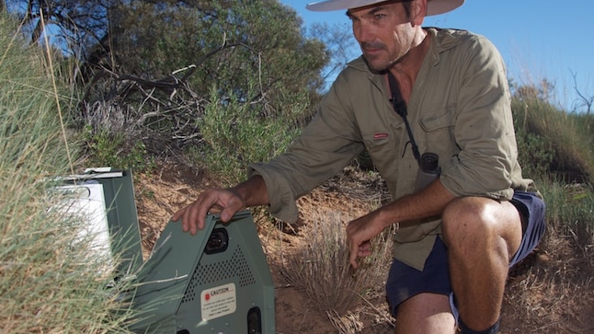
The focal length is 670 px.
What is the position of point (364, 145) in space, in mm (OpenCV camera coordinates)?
(338, -106, 3360)

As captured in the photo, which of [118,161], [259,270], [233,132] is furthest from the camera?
[233,132]

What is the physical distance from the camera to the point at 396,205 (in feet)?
8.76

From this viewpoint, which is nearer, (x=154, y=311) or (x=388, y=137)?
(x=154, y=311)

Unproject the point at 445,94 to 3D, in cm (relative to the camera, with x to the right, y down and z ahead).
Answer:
(65, -32, 295)

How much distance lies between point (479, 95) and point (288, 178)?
0.91 m

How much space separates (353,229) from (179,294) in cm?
77

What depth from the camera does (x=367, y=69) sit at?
3177mm

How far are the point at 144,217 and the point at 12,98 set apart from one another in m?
1.97

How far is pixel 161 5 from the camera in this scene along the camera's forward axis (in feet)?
41.2

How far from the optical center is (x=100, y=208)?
264 cm

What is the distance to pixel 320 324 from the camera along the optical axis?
4044 mm

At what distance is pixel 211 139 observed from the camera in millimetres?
4700

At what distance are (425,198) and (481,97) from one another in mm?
499

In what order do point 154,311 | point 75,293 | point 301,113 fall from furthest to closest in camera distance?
point 301,113, point 154,311, point 75,293

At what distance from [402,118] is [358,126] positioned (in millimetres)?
276

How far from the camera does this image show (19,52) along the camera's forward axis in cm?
350

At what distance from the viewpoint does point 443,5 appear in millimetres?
3171

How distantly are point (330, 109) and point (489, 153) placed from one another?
3.05 ft

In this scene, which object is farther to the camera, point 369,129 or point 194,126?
point 194,126

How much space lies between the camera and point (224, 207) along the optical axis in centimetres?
261

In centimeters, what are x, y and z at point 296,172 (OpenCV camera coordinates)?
(0, 3, 312)
